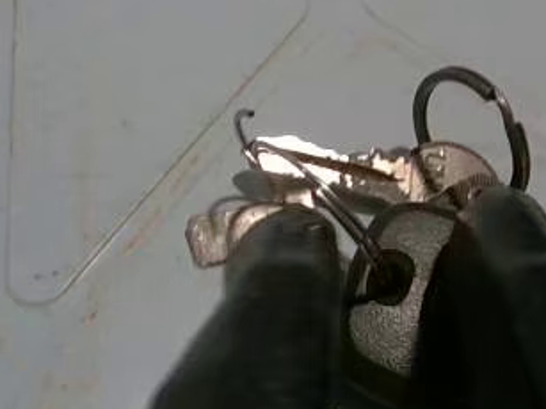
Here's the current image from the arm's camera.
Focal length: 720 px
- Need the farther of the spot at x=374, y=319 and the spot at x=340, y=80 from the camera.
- the spot at x=340, y=80
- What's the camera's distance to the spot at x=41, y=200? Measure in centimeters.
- around 11.4 centimeters
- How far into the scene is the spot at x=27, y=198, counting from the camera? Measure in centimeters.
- around 11.4 centimeters
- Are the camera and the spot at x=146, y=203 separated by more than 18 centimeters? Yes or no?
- no
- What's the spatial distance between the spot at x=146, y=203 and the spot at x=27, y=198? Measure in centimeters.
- around 1.8 centimeters
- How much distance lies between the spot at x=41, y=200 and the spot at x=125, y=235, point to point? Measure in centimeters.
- around 1.4 centimeters
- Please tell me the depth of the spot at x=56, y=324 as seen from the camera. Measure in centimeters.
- around 10.4 centimeters
